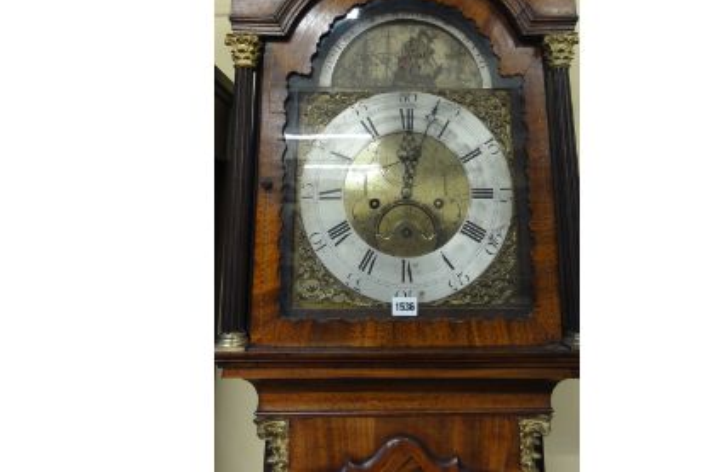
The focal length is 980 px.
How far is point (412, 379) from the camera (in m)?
1.336
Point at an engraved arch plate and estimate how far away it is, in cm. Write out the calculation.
Location: (405, 50)
Endpoints: (320, 46), (492, 51)
Span in the image = √((492 − 320)² + (51 − 46)²) = 172 px
True span ≈ 24.8 cm
Distance from the camera = focal length × true span ÷ span in the image = 980 × 24.8 ÷ 172 = 141.3 cm
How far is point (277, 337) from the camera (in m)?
1.338
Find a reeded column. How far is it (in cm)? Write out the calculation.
Location: (240, 196)
Endpoints: (233, 348), (243, 33)
Span in the image = √((243 − 233)² + (348 − 33)²) = 315 px
True span ≈ 43.5 cm
Distance from the camera = focal length × true span ÷ span in the image = 980 × 43.5 ÷ 315 = 135.3 cm
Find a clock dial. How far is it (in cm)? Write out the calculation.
Location: (405, 196)
Endpoints: (300, 179), (512, 213)
Span in the image = √((512 − 300)² + (213 − 179)²) = 215 px
True span ≈ 30.1 cm
Distance from the camera = focal length × true span ÷ span in the image = 980 × 30.1 ÷ 215 = 137.2 cm
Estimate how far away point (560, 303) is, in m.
1.349
